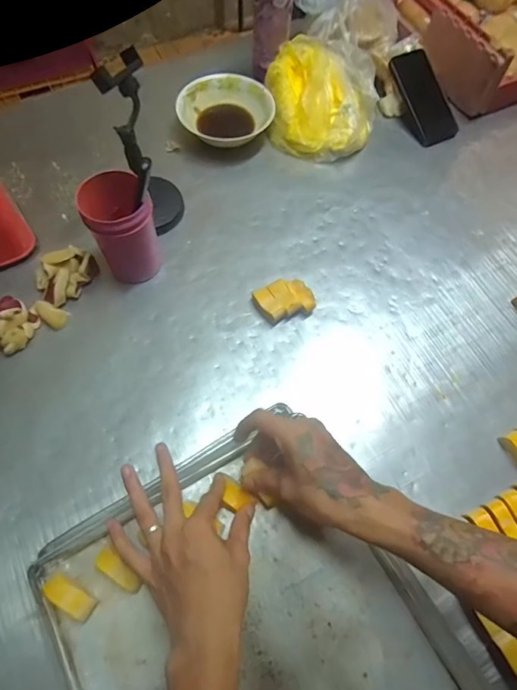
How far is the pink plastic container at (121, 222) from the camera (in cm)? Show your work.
Edge pixels: (94, 174), (152, 278)
Actual span ≈ 16.8 cm
Span in pixels = √((152 − 94)² + (278 − 174)²) = 119 px
Focal length ≈ 420 px
Distance from the camera = focal length × actual span ÷ span in pixels = 420 × 16.8 ÷ 119 = 59.3 cm
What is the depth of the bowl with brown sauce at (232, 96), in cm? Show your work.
Edge pixels: (175, 110), (275, 110)
Actual span ≈ 18.4 cm
Span in pixels = 275 − 175 = 100 px
Distance from the camera = focal length × actual span ÷ span in pixels = 420 × 18.4 ÷ 100 = 77.3 cm
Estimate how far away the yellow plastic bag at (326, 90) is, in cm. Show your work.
Edge pixels: (315, 37), (315, 161)
Actual span ≈ 22.2 cm
Span in pixels = 161 − 37 = 124 px
Distance from the camera = focal length × actual span ÷ span in pixels = 420 × 22.2 ÷ 124 = 75.2 cm
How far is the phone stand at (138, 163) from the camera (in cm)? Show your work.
Edge pixels: (113, 59), (172, 229)
Actual span ≈ 26.1 cm
Span in pixels = √((172 − 113)² + (229 − 59)²) = 180 px
Distance from the camera = focal length × actual span ÷ span in pixels = 420 × 26.1 ÷ 180 = 60.9 cm
